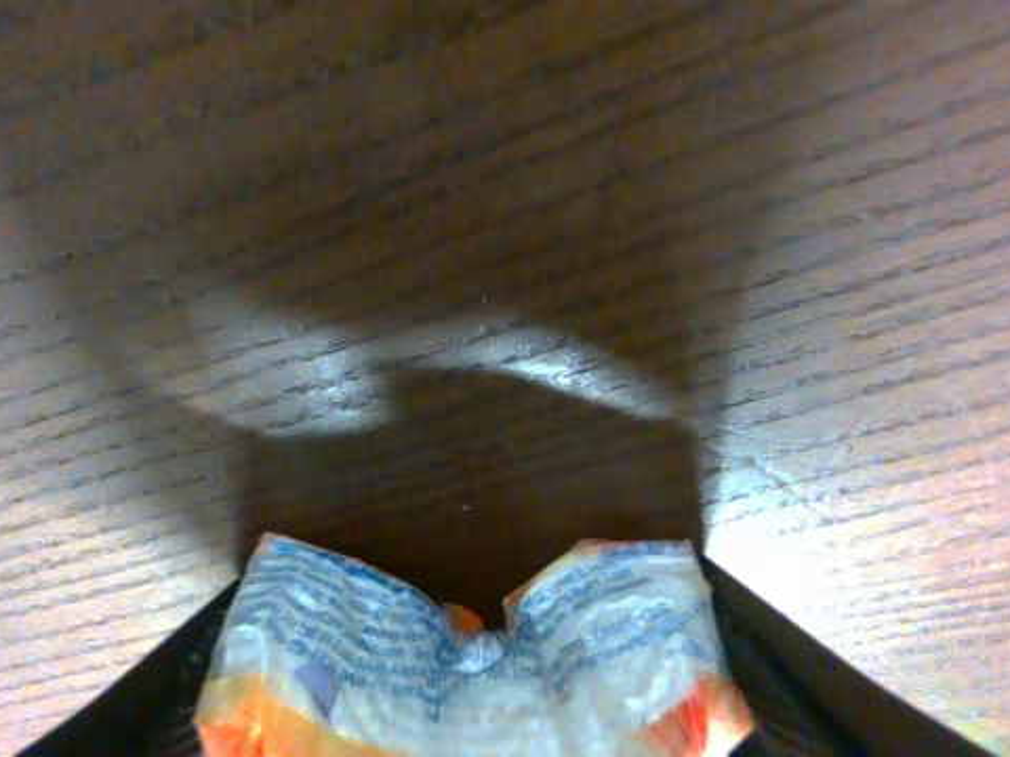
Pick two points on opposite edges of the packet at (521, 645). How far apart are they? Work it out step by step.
Real span ≈ 5.4 cm
Edge pixels: (217, 645), (718, 645)
Apparent span = 718 − 217 = 501 px
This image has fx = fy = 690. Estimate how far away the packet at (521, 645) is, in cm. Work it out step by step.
Depth = focal length × real span ÷ apparent span = 690 × 5.4 ÷ 501 = 7.4 cm
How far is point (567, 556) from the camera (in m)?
0.086
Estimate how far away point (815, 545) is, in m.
0.092
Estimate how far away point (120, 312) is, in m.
0.068
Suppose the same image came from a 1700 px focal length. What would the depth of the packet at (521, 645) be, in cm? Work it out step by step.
Depth = focal length × real span ÷ apparent span = 1700 × 5.4 ÷ 501 = 18.3 cm
